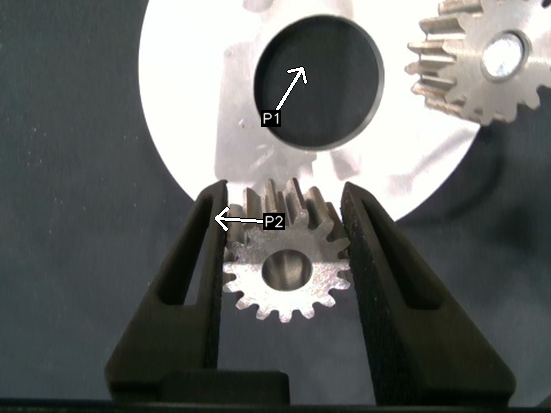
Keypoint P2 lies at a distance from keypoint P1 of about 7.7 cm.
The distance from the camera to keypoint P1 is 14.6 cm.
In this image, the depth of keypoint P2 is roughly 10.2 cm.
